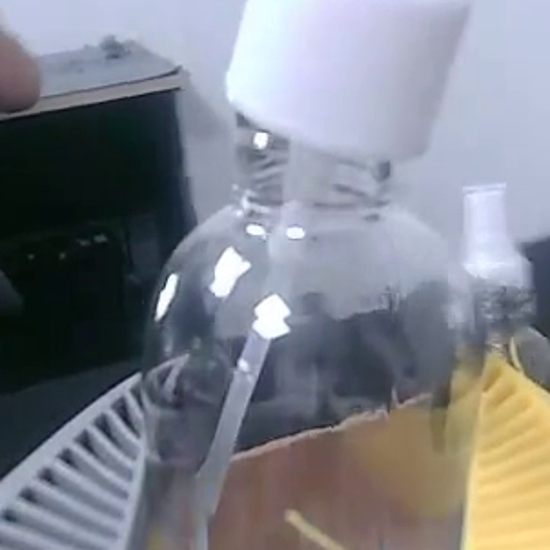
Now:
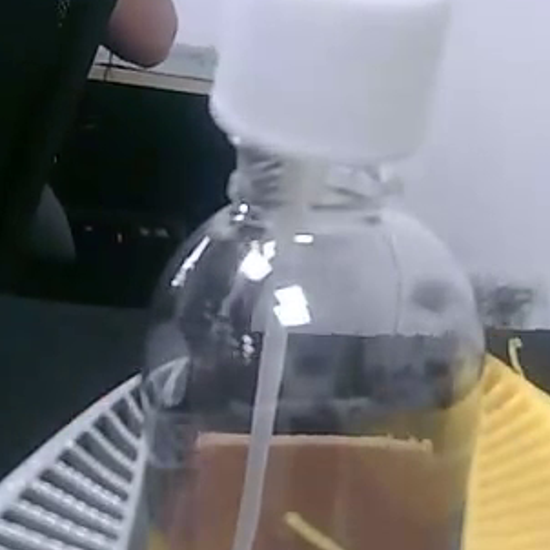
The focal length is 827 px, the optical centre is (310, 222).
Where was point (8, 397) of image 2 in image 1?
out of view
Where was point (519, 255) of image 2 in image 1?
[421, 161]
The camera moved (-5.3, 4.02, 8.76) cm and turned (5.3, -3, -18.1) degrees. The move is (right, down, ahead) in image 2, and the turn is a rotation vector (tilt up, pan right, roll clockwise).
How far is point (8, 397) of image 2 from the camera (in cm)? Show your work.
Match in image 1: out of view, so can't triangulate
Depth by eye ≈ 29.2 cm
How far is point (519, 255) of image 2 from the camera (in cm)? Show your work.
Match in image 1: (421, 161)
Lens distortion: small
With the camera's turn undone = (421, 161) rotated by (-5.3, 3, 18.1) degrees = (466, 281)
Disparity in x = 466 − 519 = -53 px
Pixels from centre = 466 − 310 = 156 px
Depth = (focal length × move right − pixels from centre × move ahead) / disparity = (827 × (-5.3) − 156 × 8.76) / (-53) = (-4383.1 − 1366.56) / (-53) = -5749.66 / (-53) = 108.5 cm
